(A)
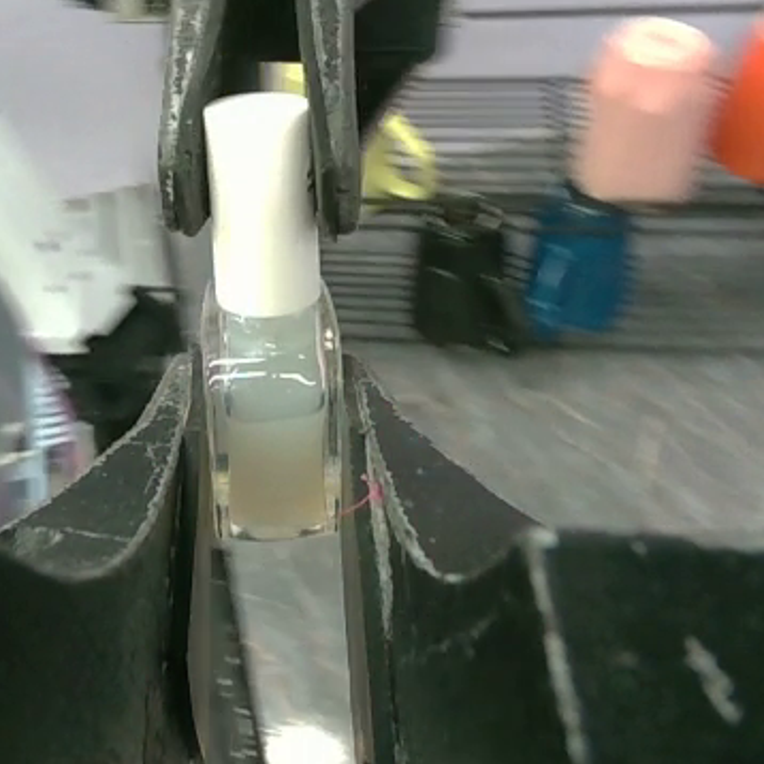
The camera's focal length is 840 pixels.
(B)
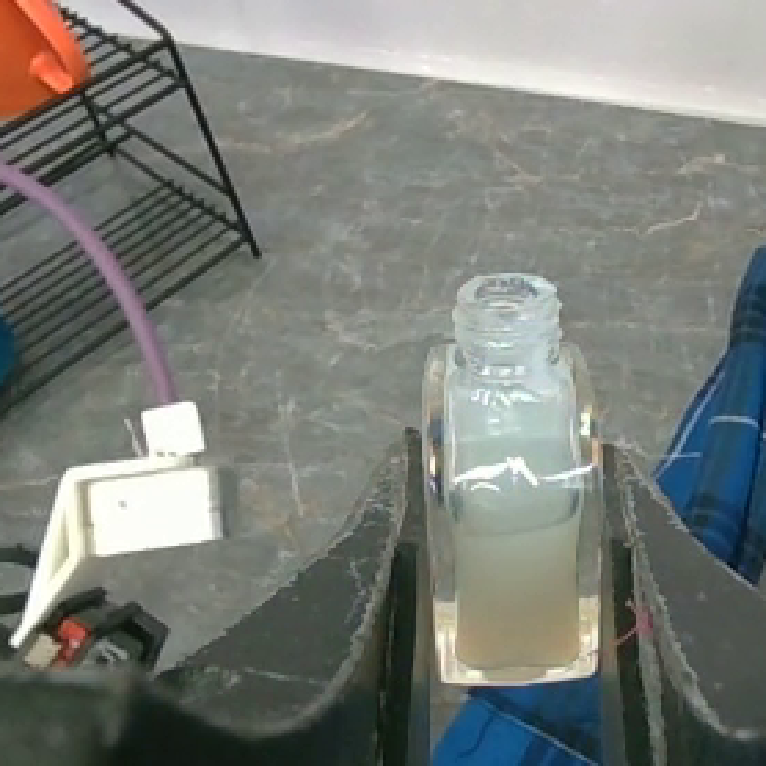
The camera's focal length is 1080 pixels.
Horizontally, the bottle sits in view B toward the right.
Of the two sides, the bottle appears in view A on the left.
